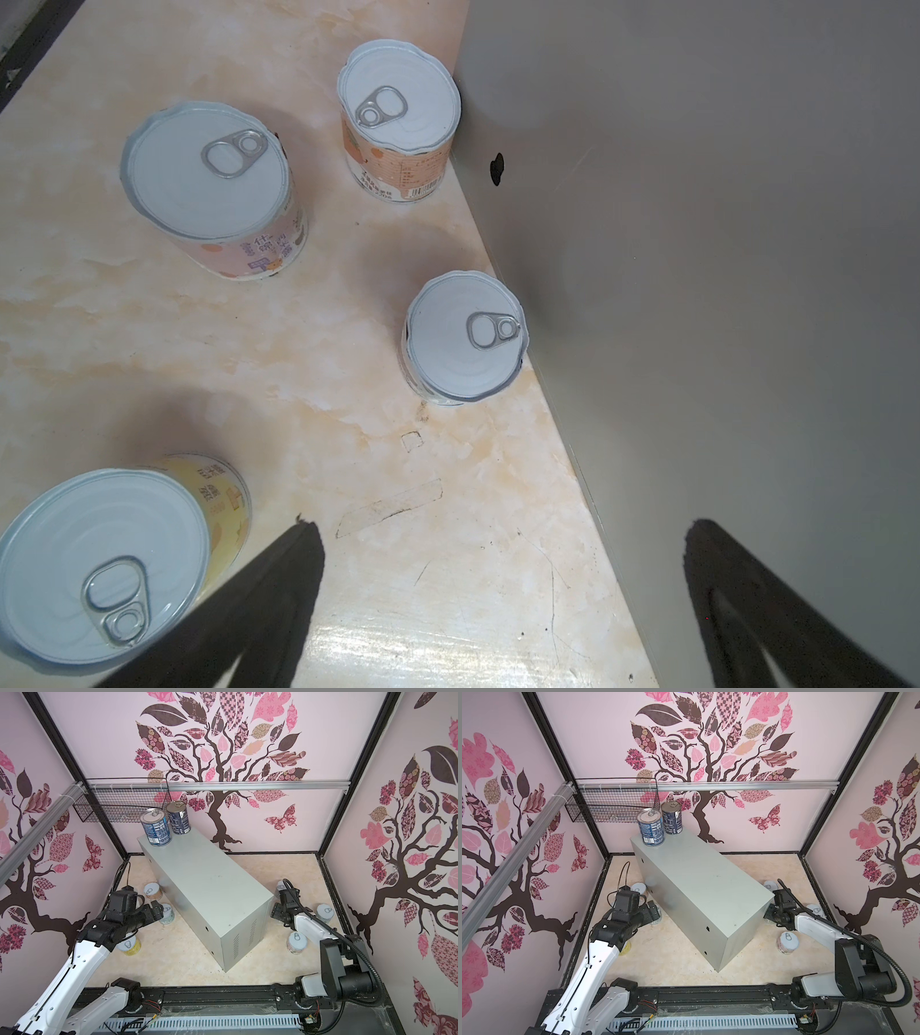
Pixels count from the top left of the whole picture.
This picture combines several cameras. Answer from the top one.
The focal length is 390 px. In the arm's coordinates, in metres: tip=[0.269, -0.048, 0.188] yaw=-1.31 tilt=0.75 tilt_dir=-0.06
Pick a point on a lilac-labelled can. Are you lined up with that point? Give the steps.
Lilac-labelled can: pixel (207, 177)
Where the gripper would land, going straight down: (420, 473)
Gap right in the picture ~ -0.121 m
Gap up in the picture ~ 0.146 m
Picture right, in the arm's axes = (cos(yaw), sin(yaw)) = (cos(-1.31), sin(-1.31)) = (0.258, -0.966)
Picture up, in the arm's axes = (-sin(yaw), cos(yaw)) = (0.966, 0.258)
Move = gap right * picture right + gap up * picture up = -0.121 * (0.258, -0.966) + 0.146 * (0.966, 0.258) = (0.110, 0.155) m
Goal = tip + move = (0.269, -0.048) + (0.110, 0.155) = (0.379, 0.107) m
Distance to move = sqrt(0.110**2 + 0.155**2) = 0.190 m
Lined up (within 0.02 m)? 0.190 >= 0.02, so no
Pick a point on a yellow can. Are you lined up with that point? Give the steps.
Yellow can: pixel (96, 572)
Where the gripper would land, going straight down: (420, 473)
Gap right in the picture ~ -0.137 m
Gap up in the picture ~ -0.025 m
Picture right, in the arm's axes = (cos(yaw), sin(yaw)) = (cos(-1.31), sin(-1.31)) = (0.258, -0.966)
Picture up, in the arm's axes = (-sin(yaw), cos(yaw)) = (0.966, 0.258)
Move = gap right * picture right + gap up * picture up = -0.137 * (0.258, -0.966) + (-0.025) * (0.966, 0.258) = (-0.059, 0.126) m
Goal = tip + move = (0.269, -0.048) + (-0.059, 0.126) = (0.210, 0.078) m
Distance to move = sqrt((-0.059)**2 + 0.126**2) = 0.139 m
Lined up (within 0.02 m)? 0.139 >= 0.02, so no
